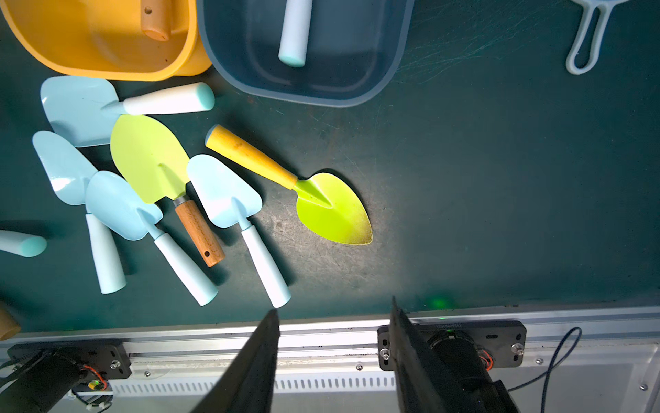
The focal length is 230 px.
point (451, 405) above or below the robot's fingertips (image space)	Below.
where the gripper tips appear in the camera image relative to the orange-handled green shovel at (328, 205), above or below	Below.
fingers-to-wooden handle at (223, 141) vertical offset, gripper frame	Up: 0.028m.
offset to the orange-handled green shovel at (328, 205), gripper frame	Left: 0.008m, then down: 0.050m, then forward: 0.187m.
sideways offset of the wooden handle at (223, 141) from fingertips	Left: 0.116m.
